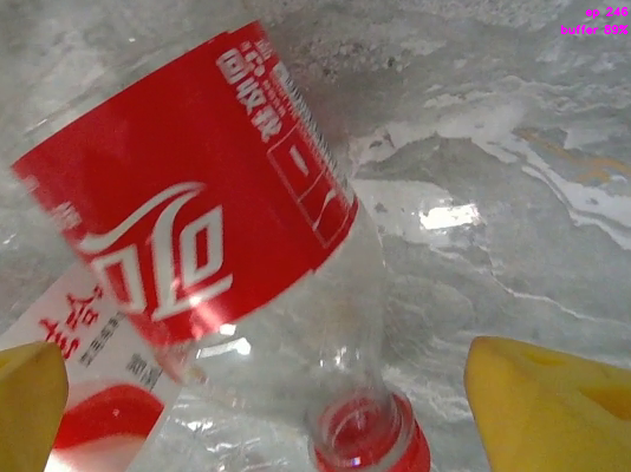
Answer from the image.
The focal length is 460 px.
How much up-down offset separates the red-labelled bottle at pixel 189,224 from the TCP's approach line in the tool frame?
Go 3.3 cm up.

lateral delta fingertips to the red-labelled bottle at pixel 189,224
1.3 cm left, more or less.

